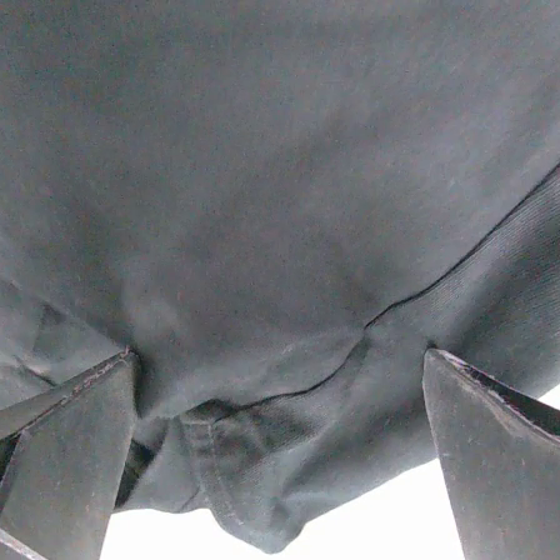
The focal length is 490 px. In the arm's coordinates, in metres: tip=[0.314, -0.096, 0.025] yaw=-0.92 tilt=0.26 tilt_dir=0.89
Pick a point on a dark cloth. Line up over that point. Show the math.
Dark cloth: pixel (285, 196)
Spot straight below the gripper: (279, 363)
Error right in the picture ≈ 0.001 m
Error up in the picture ≈ 0.053 m
Picture right, in the arm's axes = (cos(yaw), sin(yaw)) = (cos(-0.92), sin(-0.92)) = (0.606, -0.796)
Picture up, in the arm's axes = (-sin(yaw), cos(yaw)) = (0.796, 0.606)
Move = error right × picture right + error up × picture up = 0.001 × (0.606, -0.796) + 0.053 × (0.796, 0.606) = (0.043, 0.031) m
New position = tip + move = (0.314, -0.096) + (0.043, 0.031) = (0.357, -0.065) m
Distance to move = √(0.043² + 0.031²) = 0.053 m
Lined up to begin with (within 0.02 m)? 0.053 ≥ 0.02, so no
